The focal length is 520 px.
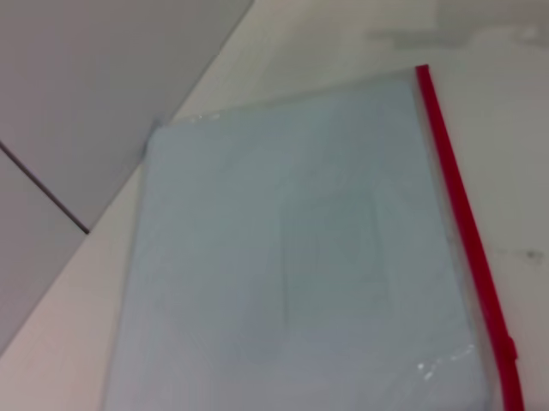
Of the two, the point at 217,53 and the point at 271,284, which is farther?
the point at 217,53

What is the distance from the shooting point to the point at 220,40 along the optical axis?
0.466 m

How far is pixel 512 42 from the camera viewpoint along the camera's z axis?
367 millimetres

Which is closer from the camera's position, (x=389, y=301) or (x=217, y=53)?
(x=389, y=301)

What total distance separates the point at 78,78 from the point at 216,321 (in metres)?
0.187

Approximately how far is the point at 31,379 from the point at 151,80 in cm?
22.8

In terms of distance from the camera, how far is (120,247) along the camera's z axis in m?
0.357

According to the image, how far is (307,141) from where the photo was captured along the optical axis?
1.192ft

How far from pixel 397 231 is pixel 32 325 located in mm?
239

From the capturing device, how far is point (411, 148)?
0.335 meters

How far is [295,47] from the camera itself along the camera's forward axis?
1.413 feet

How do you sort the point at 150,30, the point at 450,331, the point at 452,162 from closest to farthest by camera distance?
the point at 450,331, the point at 452,162, the point at 150,30

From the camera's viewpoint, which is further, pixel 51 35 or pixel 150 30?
pixel 150 30

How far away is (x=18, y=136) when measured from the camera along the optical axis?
1.045 feet

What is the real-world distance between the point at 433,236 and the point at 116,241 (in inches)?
8.21

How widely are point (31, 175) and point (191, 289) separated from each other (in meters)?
0.125

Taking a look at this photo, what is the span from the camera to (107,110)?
0.377 metres

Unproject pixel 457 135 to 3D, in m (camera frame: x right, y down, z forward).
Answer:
(0.119, -0.046, 0.332)

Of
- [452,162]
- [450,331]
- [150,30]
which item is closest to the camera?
[450,331]

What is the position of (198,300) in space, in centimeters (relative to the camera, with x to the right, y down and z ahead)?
(-4.2, 5.6, 31.4)

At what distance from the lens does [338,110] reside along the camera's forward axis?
14.69 inches

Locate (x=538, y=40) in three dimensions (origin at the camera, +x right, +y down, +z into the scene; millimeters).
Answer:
(185, -115, 362)

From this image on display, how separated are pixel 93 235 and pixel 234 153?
115 millimetres
